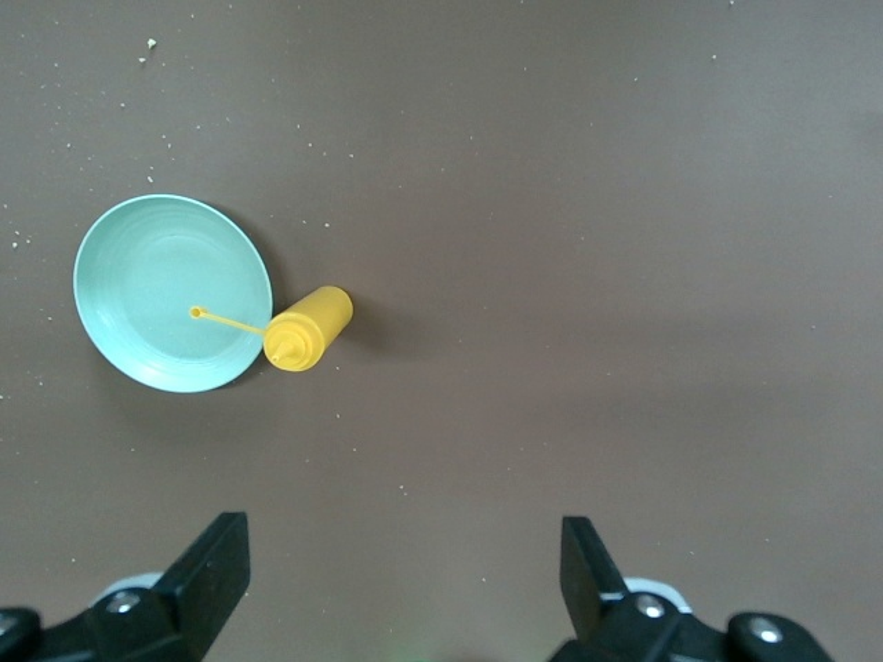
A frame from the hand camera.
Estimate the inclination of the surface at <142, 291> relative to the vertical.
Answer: 88 degrees
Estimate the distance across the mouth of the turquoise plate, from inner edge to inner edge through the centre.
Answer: 186 millimetres
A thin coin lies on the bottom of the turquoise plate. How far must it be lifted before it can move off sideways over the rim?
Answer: 20 millimetres
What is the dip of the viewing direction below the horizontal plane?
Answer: 77 degrees
